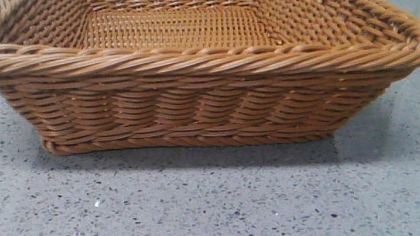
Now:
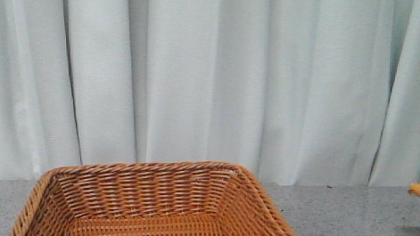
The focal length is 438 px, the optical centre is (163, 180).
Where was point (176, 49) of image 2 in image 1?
out of view
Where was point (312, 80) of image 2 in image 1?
out of view
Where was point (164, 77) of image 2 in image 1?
out of view
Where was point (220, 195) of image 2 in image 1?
out of view
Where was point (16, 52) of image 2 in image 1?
out of view
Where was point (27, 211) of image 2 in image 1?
out of view
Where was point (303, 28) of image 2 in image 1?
out of view
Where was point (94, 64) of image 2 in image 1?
out of view
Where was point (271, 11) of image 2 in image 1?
out of view
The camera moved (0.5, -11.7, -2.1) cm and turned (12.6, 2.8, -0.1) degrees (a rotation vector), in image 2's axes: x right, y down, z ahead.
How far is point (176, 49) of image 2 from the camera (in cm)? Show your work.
Same point in image 1: out of view, so can't triangulate
Depth: about 57.9 cm
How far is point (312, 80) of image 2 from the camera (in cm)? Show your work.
Same point in image 1: out of view, so can't triangulate
Depth: about 59.6 cm
